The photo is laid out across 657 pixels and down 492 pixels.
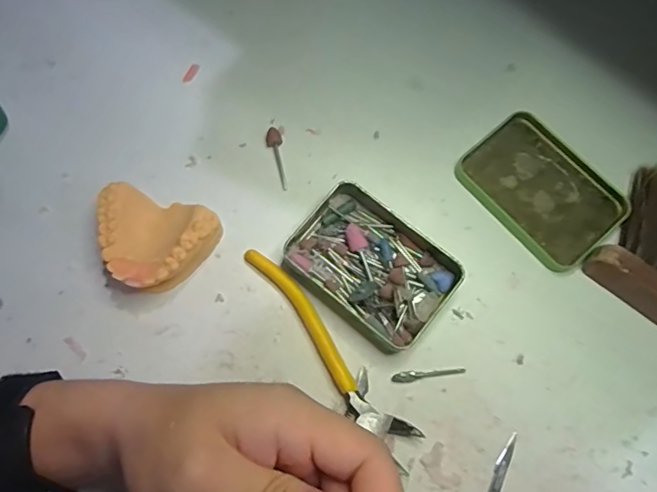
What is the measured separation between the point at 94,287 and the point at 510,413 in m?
0.266

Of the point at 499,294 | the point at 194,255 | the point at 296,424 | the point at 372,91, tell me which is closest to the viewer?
the point at 296,424

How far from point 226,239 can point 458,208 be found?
15.4cm

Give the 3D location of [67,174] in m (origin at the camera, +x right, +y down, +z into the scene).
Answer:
(-0.178, -0.049, 0.321)

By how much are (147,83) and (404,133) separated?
18.6cm

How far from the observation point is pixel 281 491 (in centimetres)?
18.1

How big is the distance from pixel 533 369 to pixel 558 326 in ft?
0.107

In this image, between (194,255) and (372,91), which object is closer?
(194,255)

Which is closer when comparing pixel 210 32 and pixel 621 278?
pixel 621 278

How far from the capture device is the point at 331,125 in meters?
0.346

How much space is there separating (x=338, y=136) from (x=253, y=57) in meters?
0.088

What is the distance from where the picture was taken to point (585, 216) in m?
0.340

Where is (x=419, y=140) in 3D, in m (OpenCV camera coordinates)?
(0.062, -0.074, 0.347)

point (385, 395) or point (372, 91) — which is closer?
point (385, 395)

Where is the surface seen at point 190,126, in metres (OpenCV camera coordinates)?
(-0.097, -0.084, 0.337)

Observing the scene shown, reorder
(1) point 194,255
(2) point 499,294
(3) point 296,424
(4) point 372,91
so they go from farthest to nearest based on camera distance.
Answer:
(4) point 372,91 → (2) point 499,294 → (1) point 194,255 → (3) point 296,424

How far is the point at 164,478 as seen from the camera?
17.4cm

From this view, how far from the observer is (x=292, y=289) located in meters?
0.309

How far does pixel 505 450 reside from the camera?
0.971 feet

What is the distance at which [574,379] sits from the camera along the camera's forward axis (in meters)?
0.312

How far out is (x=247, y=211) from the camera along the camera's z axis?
32.3cm

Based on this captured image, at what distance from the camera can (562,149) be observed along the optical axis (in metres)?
0.353

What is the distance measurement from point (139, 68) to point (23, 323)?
19.2 cm
